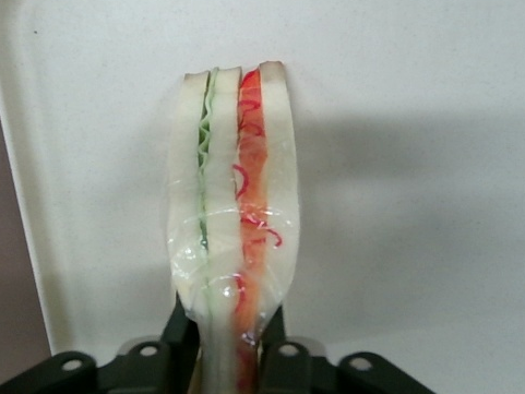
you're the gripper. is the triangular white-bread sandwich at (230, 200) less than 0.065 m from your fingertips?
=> Yes
